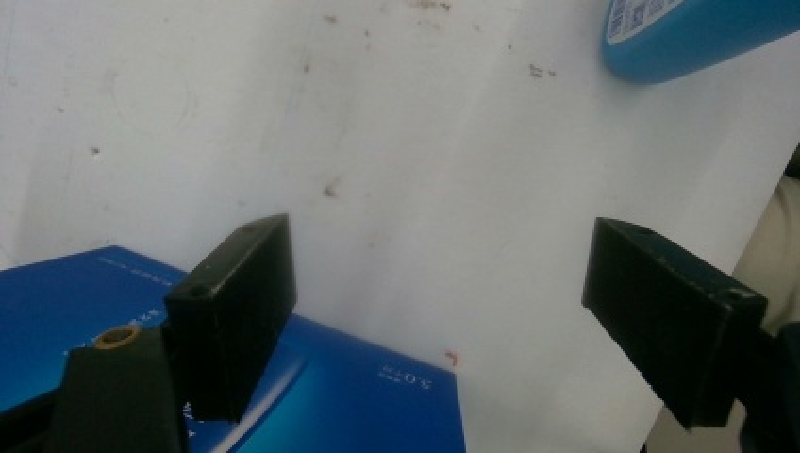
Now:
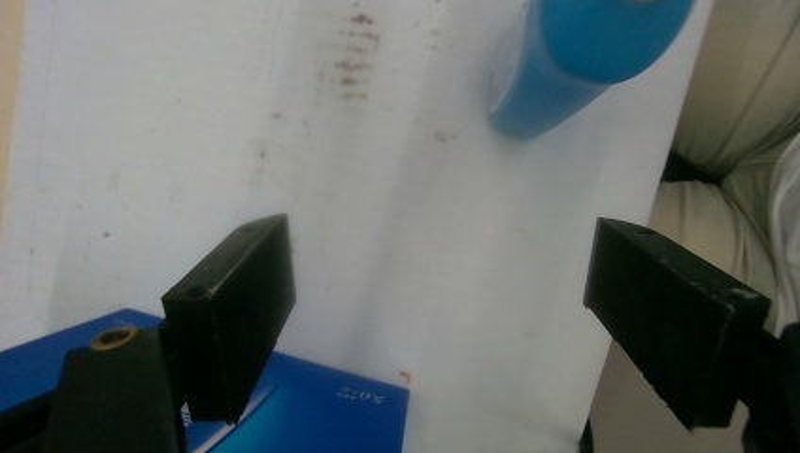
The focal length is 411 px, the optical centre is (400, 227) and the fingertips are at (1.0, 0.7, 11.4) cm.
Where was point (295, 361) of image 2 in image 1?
[324, 329]
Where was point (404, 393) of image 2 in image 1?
[451, 378]
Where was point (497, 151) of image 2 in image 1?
[603, 99]
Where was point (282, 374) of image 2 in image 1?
[311, 345]
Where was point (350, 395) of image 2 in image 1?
[393, 377]
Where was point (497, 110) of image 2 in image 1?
[616, 44]
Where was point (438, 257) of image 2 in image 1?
[511, 221]
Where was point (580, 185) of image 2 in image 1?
[695, 152]
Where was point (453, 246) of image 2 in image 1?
[531, 210]
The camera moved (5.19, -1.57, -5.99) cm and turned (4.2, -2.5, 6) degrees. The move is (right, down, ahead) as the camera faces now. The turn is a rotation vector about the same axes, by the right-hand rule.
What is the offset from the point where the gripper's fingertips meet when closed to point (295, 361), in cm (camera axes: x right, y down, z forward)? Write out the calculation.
Match in image 1: (324, 329)
Lens distortion: small
With the camera's turn undone = (324, 329) rotated by (-4.2, 2.5, -6) degrees = (354, 367)
Shift in x = 354 - 295 = 59 px
Pixels from centre = 354 - 400 = -46 px
Depth = (focal length * move right - pixels from centre * move ahead) / shift = (411 * 5.19 - (-46) * (-5.99)) / 59 = (2133.09 - 275.54) / 59 = 1857.55 / 59 = 31.5 cm
Right of the camera = (x - centre x) * depth / focal length = (295 - 400) * 31.5 / 411 = -8.0 cm
Down from the camera = (y - centre y) * depth / focal length = (361 - 227) * 31.5 / 411 = 10.3 cm
From the fingertips = (right, down, depth) - fingertips = (-8.0, 10.3, 31.5) - (1.0, 0.7, 11.4) = (-9.0, 9.6, 20.1) cm
Between the fingers? no
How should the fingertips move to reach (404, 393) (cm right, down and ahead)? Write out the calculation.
Match in image 1: (451, 378)
Lens distortion: small
With the camera's turn undone = (451, 378) rotated by (-4.2, 2.5, -6) degrees = (489, 407)
Shift in x = 489 - 404 = 85 px
Pixels from centre = 489 - 400 = 89 px
Depth = (focal length * move right - pixels from centre * move ahead) / shift = (411 * 5.19 - 89 * (-5.99)) / 85 = (2133.09 - (-533.11)) / 85 = 2666.2 / 85 = 31.4 cm
Right of the camera = (x - centre x) * depth / focal length = (404 - 400) * 31.4 / 411 = 0.3 cm
Down from the camera = (y - centre y) * depth / focal length = (393 - 227) * 31.4 / 411 = 12.7 cm
From the fingertips = (right, down, depth) - fingertips = (0.3, 12.7, 31.4) - (1.0, 0.7, 11.4) = (-0.7, 12.0, 20.0) cm
Between the fingers? no
